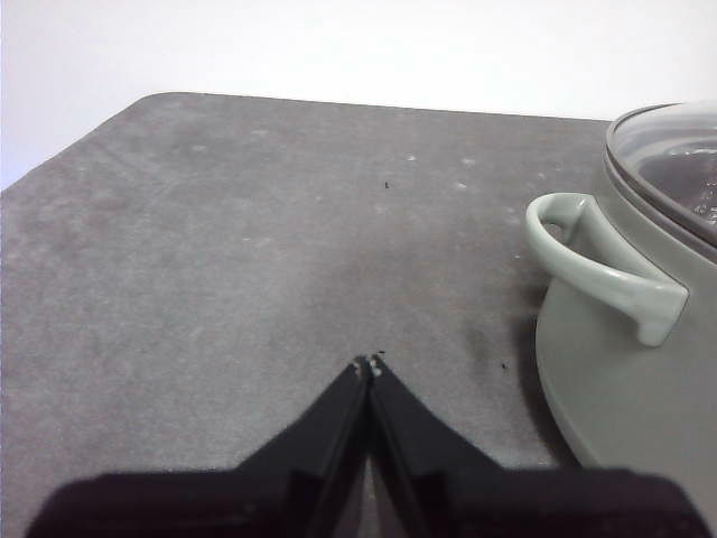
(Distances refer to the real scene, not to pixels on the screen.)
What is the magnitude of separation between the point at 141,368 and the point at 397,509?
240 mm

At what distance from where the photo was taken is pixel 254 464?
80 millimetres

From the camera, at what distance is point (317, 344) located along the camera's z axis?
0.310m

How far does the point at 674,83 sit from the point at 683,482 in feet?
2.345

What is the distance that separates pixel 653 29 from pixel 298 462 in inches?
31.58

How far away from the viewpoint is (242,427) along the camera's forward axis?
25.8 centimetres

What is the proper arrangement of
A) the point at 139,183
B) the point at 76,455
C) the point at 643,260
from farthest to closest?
1. the point at 139,183
2. the point at 76,455
3. the point at 643,260

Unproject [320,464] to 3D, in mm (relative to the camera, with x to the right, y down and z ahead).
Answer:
(-7, 30, 79)

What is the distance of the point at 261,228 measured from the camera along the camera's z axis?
42.3 centimetres

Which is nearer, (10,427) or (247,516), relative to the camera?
(247,516)

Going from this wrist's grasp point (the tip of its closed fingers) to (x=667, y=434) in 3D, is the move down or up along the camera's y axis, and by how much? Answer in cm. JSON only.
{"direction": "down", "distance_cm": 3.3}

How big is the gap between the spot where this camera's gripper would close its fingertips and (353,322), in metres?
0.197

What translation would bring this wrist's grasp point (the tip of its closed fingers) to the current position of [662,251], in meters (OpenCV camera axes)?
(0.103, -0.033, 0.045)

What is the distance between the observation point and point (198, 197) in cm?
46.4

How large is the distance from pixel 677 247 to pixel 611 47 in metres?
0.644

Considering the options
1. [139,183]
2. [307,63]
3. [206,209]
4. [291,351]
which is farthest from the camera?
[307,63]

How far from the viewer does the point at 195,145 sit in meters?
0.571

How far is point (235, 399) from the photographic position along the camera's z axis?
10.70 inches

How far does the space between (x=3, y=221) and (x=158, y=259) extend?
0.481ft

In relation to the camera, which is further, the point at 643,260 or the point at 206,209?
the point at 206,209

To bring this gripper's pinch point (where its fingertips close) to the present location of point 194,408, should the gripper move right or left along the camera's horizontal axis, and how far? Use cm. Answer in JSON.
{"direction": "left", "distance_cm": 9.0}

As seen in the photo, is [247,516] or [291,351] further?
[291,351]

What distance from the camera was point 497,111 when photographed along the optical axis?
0.746 meters

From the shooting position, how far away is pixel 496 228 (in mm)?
443

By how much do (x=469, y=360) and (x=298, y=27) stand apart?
22.06 inches

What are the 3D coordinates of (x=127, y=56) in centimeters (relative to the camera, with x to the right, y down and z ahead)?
(-33.4, -29.8, 71.3)

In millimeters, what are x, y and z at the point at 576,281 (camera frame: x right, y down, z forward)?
(77, 4, 189)
